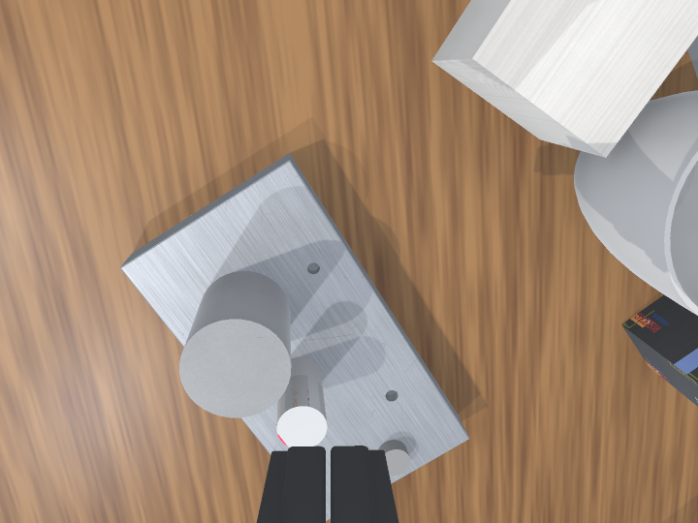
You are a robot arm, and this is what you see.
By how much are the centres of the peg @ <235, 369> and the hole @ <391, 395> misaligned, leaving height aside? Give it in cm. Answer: About 8 centimeters.
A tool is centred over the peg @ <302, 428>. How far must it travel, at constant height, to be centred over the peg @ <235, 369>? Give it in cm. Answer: About 4 centimeters.
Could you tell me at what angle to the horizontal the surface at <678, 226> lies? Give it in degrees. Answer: About 72 deg.
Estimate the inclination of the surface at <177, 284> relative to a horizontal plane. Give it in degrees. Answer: About 0 deg.
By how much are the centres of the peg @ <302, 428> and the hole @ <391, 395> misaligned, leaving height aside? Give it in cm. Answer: About 4 centimeters.
